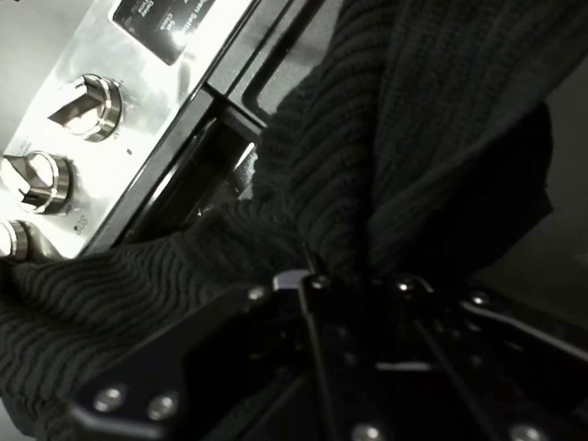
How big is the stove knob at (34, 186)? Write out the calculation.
Actual size: about 5.0 cm
Edges: (34, 152), (34, 212)
Size in pixels = 212 - 152 = 60 px
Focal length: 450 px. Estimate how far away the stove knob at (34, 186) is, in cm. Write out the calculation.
Depth = focal length * actual size / size in pixels = 450 * 5.0 / 60 = 37.5 cm
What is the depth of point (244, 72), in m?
0.298
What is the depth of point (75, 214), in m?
0.355
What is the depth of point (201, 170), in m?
0.336
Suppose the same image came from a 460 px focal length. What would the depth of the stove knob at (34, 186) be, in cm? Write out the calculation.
Depth = focal length * actual size / size in pixels = 460 * 5.0 / 60 = 38.3 cm
